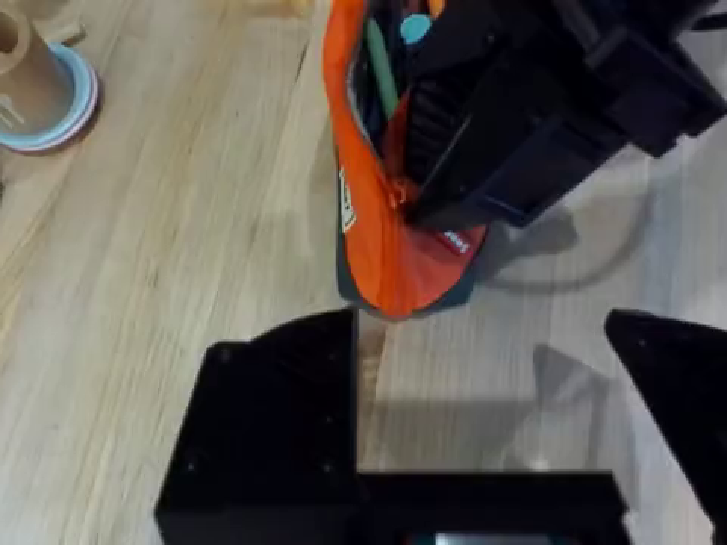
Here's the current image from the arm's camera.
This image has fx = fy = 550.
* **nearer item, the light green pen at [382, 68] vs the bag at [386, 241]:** bag
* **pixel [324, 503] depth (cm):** 10
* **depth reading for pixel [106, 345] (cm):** 33
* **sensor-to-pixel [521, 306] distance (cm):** 32
